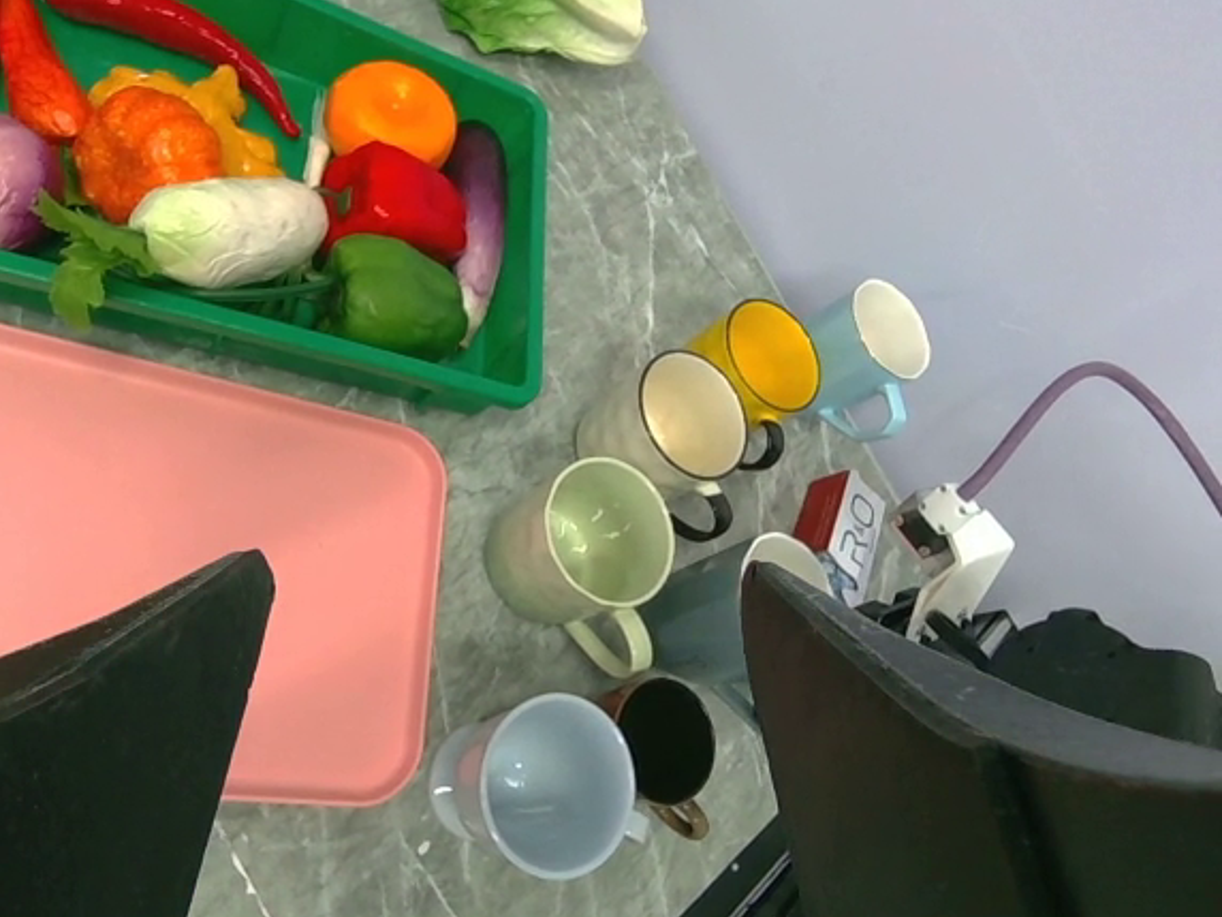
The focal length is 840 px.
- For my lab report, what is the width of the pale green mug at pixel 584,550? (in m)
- ~0.095 m
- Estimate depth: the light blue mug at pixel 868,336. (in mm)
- ~644 mm
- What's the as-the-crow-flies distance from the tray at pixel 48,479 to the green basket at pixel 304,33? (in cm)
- ~32.6 cm
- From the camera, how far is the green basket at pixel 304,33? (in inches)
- ~21.1 in
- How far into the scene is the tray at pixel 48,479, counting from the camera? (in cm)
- ~42.1 cm
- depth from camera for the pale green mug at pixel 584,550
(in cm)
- ~55.7 cm
